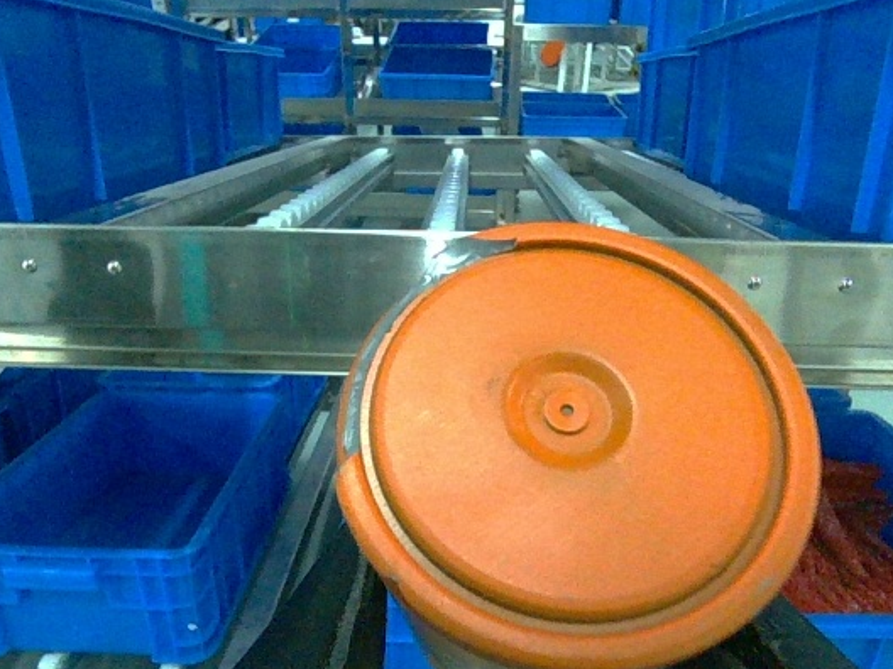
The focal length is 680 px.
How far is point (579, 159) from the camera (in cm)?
116.2
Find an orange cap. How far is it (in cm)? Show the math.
Position in the image: (569, 450)
Opposite edges: (418, 296), (745, 624)
Size in pixels = sqrt((745 - 418)^2 + (624 - 296)^2) = 463 px
Actual size ≈ 4.3 cm
Distance from the camera = focal length * actual size / size in pixels = 680 * 4.3 / 463 = 6.3 cm
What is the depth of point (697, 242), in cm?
40.5
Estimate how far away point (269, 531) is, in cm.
101.7
